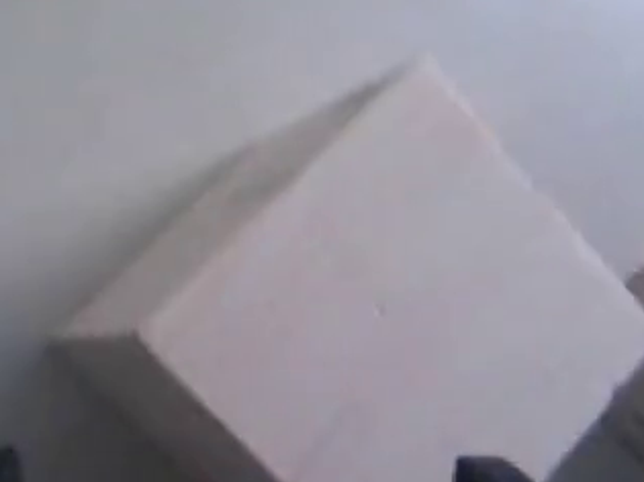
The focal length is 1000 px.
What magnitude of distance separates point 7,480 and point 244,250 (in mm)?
77

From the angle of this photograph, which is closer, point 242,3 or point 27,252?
point 27,252

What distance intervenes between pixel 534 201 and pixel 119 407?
0.109 metres

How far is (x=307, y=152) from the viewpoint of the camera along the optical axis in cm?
19.8

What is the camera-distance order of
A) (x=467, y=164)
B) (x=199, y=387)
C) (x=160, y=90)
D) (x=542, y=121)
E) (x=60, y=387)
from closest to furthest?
(x=199, y=387), (x=467, y=164), (x=60, y=387), (x=160, y=90), (x=542, y=121)

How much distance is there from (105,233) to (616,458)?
16.7cm

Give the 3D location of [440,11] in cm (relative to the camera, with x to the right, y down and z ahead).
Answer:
(3.4, -6.7, 29.9)

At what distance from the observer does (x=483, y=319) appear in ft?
0.639

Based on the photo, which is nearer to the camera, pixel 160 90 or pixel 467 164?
pixel 467 164

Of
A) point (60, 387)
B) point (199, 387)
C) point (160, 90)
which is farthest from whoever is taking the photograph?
point (160, 90)

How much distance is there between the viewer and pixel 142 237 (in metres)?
0.251

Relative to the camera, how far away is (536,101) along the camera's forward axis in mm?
310

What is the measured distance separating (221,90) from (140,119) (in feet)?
0.080

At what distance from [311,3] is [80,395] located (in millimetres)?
124

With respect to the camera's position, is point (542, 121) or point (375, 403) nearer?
point (375, 403)

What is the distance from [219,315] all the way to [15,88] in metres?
0.102

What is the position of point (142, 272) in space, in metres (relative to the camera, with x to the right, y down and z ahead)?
(-0.040, 0.007, 0.219)

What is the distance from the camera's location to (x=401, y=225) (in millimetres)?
189

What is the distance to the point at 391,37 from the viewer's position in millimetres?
290

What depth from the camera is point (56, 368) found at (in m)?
0.237

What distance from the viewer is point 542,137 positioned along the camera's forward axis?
0.310 meters

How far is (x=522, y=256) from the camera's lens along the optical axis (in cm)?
20.0

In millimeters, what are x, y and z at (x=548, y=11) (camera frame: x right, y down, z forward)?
(69, -70, 316)
